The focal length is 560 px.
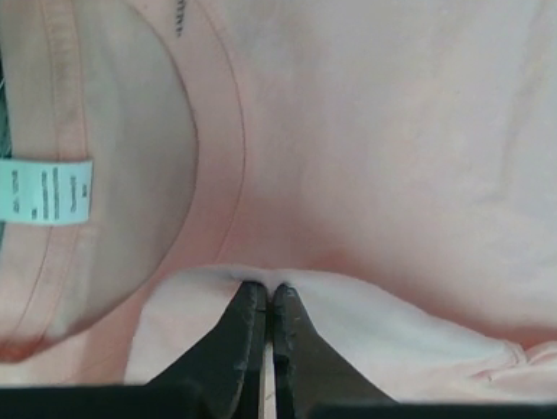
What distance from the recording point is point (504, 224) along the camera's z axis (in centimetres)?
30.0

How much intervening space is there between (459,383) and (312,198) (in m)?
0.134

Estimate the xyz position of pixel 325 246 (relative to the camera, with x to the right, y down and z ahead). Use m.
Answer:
(0.022, 0.018, 0.270)

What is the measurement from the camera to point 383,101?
26.1cm

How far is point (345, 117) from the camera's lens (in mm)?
257

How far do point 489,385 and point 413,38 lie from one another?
7.47 inches

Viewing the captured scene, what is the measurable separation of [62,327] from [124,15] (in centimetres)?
13.2

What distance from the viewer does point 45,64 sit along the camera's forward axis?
21.3 cm

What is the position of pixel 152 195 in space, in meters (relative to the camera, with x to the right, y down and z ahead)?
(-0.053, -0.006, 0.239)

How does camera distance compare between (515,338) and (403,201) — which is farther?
(515,338)

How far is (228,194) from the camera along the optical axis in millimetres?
249

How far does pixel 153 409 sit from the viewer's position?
0.109ft

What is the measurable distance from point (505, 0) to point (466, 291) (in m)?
0.148

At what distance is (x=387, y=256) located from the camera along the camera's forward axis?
0.282 metres

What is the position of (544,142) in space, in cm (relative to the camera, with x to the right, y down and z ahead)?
(14.0, -3.5, 29.5)

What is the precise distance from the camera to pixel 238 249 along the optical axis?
25.6cm

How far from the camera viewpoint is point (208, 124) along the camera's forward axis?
0.239m

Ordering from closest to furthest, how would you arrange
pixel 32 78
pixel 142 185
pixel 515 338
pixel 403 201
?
pixel 32 78, pixel 142 185, pixel 403 201, pixel 515 338

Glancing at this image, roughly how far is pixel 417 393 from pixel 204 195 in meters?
0.152

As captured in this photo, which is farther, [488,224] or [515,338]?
[515,338]

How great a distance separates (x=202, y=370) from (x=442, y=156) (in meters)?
0.219

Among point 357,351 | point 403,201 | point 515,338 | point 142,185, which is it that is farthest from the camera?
point 515,338
